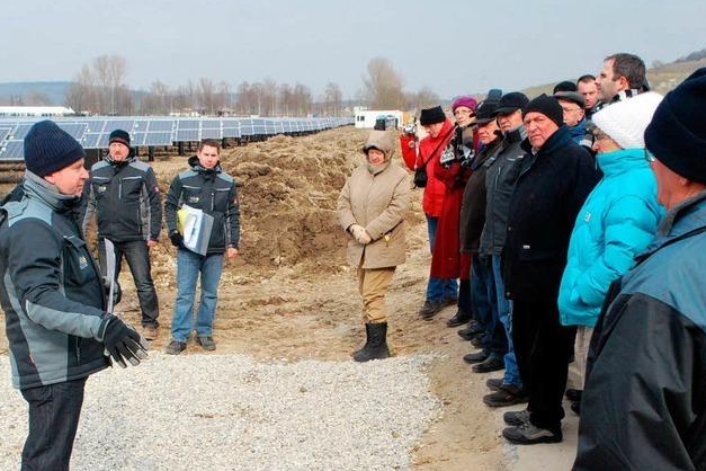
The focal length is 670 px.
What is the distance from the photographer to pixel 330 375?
6327mm

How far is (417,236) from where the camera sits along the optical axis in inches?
529

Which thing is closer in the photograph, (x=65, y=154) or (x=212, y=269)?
(x=65, y=154)

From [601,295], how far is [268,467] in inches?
97.5

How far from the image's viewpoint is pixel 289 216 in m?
13.1

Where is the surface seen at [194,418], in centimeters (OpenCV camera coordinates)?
(-127, 147, 538)

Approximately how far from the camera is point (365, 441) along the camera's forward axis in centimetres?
486

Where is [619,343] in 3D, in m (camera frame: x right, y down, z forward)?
(0.65, 0.26, 1.65)

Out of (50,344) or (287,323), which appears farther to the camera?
(287,323)

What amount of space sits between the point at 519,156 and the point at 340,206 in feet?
7.58

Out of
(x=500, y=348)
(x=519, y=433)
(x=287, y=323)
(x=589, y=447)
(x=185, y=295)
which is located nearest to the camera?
(x=589, y=447)

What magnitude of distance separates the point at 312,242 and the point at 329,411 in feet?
23.6

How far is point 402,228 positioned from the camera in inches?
262

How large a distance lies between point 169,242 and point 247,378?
622 cm

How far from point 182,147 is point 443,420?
25944 millimetres

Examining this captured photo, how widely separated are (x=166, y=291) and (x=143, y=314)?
2.44m

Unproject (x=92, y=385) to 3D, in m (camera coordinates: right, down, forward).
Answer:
(-2.30, 1.33, 5.94)

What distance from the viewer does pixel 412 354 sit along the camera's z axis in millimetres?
6829

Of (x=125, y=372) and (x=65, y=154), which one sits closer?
(x=65, y=154)

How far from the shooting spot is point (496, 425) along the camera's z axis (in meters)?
4.67

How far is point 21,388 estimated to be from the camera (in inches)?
125

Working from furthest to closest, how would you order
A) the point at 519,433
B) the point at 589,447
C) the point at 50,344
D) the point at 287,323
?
the point at 287,323, the point at 519,433, the point at 50,344, the point at 589,447

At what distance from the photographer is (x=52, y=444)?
3177 millimetres
